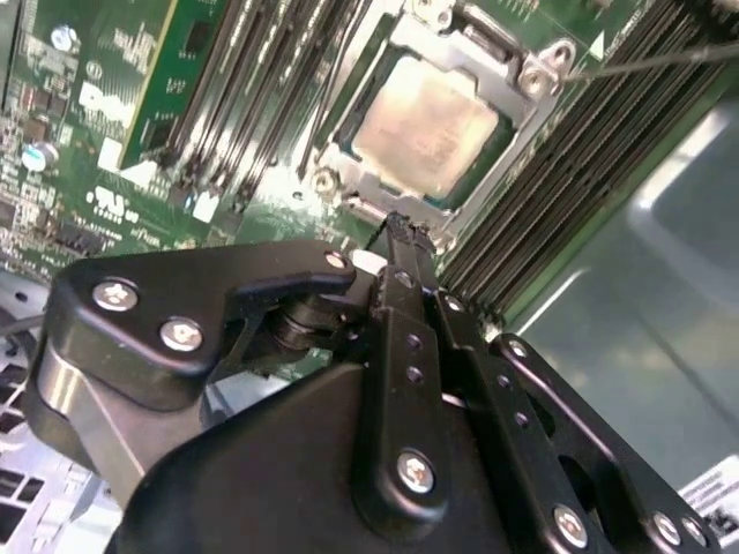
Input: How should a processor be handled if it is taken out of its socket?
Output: Hold it gently by its edges and avoid touching the contacts on its underside.
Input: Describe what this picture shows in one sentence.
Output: A black mechanical hand with screwed joints reaches toward a metal-framed processor socket on a green circuit board, with rows of dark memory slots on both sides.
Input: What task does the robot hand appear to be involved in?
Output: It seems to be working on the processor socket of a computer's circuit board.
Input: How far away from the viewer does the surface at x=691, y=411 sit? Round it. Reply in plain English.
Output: Maybe 13 cm.
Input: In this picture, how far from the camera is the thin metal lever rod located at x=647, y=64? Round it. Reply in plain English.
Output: Its depth is about 16 cm.
